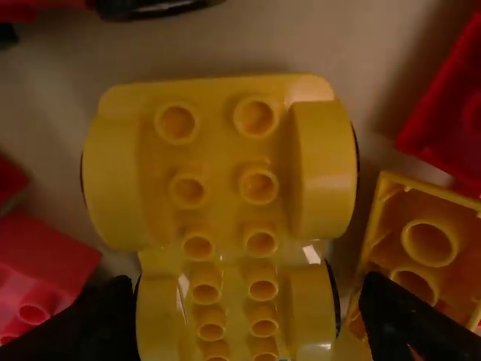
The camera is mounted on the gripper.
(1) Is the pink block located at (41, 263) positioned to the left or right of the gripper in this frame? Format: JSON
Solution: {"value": "left"}
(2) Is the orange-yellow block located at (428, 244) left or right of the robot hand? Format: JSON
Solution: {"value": "right"}
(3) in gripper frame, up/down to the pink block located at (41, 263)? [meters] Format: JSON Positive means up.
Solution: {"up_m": 0.011}
